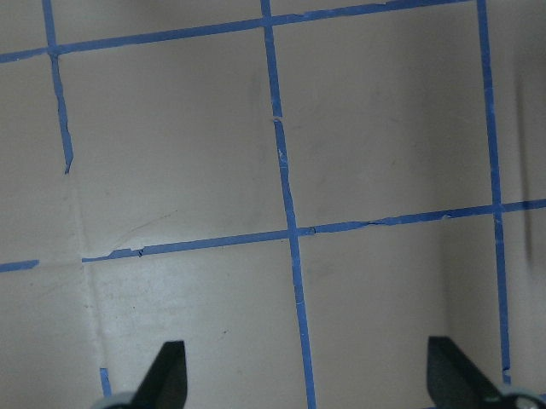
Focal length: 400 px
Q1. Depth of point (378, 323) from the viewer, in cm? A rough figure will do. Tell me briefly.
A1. The range from the camera to point (378, 323) is 47 cm.

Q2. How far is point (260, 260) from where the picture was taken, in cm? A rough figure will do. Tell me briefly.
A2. Point (260, 260) has a depth from the camera of 46 cm.

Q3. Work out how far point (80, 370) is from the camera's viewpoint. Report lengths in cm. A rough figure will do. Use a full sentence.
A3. From where the picture was taken, point (80, 370) is about 48 cm away.

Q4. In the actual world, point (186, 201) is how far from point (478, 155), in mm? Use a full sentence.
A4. The direct distance between point (186, 201) and point (478, 155) works out to 336 mm.

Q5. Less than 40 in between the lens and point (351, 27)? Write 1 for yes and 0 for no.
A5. 1

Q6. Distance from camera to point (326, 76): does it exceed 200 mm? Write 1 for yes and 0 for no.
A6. 1

